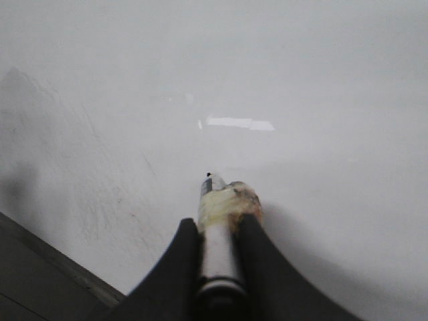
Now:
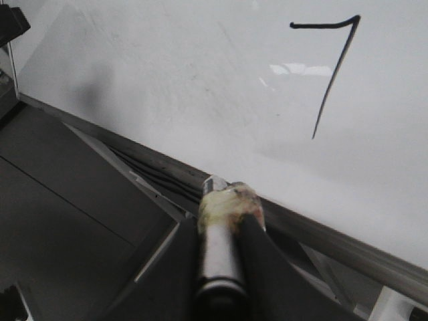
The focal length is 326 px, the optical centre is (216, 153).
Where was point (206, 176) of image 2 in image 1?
hidden
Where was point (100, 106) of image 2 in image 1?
[25, 208]
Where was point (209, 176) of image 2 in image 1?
hidden
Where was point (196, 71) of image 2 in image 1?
[122, 195]
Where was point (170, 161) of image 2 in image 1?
[95, 280]
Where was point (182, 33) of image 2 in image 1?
[108, 157]
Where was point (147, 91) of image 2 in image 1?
[74, 203]
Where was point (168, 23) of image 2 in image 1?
[96, 145]
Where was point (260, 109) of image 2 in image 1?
hidden
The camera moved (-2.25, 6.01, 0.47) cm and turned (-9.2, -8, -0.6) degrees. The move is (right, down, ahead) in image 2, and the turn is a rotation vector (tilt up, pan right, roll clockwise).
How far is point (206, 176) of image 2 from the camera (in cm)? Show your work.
Match in image 1: hidden, so can't triangulate
Depth by eye ≈ 30.5 cm
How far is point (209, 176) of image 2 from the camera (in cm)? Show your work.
Match in image 1: hidden, so can't triangulate
Depth by eye ≈ 30.2 cm
